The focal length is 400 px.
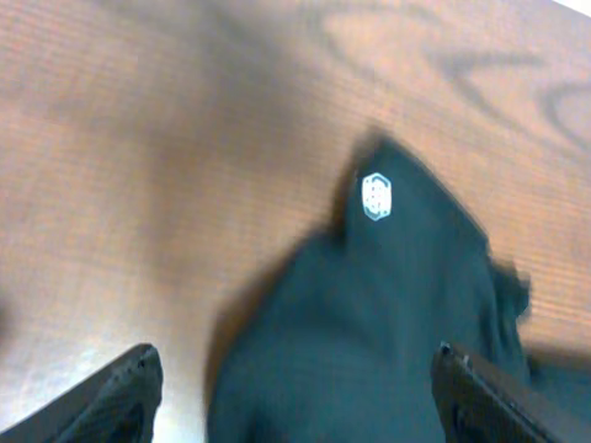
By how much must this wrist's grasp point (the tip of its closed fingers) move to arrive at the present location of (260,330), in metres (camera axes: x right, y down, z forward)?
(-0.019, 0.025, 0.120)

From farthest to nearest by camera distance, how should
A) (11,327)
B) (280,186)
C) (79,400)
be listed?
(280,186) > (11,327) > (79,400)

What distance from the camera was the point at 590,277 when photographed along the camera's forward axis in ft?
0.985

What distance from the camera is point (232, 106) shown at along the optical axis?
0.234 meters

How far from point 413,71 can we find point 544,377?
0.738ft

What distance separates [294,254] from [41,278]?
129 millimetres

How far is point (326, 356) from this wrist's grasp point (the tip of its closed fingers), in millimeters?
134

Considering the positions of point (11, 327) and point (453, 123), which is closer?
point (11, 327)

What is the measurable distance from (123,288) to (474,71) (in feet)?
0.911

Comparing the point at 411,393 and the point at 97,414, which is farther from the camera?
the point at 411,393

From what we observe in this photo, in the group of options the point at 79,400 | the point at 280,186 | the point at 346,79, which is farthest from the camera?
the point at 346,79

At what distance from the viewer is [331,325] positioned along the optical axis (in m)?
0.225

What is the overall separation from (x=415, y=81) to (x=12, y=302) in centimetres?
27.0

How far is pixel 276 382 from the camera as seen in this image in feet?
0.695

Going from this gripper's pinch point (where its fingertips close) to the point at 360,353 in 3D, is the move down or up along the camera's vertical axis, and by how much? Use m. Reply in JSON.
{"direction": "down", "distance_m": 0.042}

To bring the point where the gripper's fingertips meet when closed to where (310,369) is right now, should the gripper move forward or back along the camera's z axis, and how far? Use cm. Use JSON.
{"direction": "forward", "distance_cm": 12.3}

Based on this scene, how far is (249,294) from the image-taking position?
0.221m

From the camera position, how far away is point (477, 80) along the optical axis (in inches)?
11.50

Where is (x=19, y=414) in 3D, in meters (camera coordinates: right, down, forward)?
(-0.127, 0.089, 0.182)

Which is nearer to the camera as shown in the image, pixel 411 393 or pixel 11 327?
pixel 11 327

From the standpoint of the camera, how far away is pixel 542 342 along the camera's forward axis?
10.94 inches

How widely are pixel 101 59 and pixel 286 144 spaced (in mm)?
110

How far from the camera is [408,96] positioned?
0.891 feet

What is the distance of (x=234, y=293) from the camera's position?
0.219 metres

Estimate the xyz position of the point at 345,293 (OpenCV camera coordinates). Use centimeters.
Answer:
(2.9, 4.2, 23.2)

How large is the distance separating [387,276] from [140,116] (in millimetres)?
168

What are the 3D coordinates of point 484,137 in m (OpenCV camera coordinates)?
(0.137, -0.061, 0.287)
